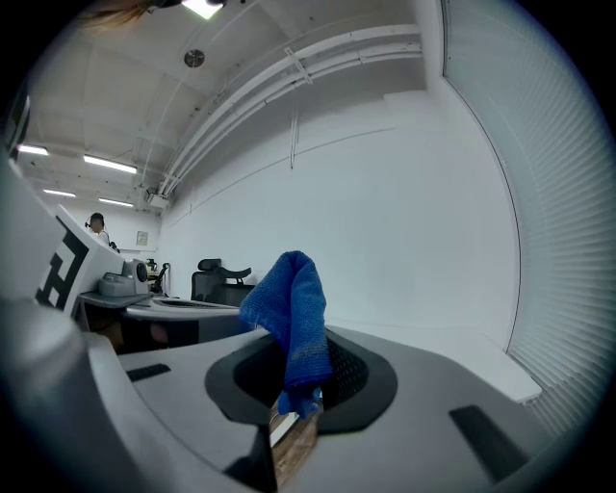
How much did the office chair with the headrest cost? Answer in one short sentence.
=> I can't tell the chair's price from this photo.
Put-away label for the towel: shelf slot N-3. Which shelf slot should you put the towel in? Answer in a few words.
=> Shelf slot N-3
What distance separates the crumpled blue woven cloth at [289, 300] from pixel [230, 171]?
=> 2212 mm
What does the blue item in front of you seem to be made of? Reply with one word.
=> Fabric
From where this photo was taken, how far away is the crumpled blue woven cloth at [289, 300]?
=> 101 mm
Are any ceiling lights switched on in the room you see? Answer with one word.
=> Yes
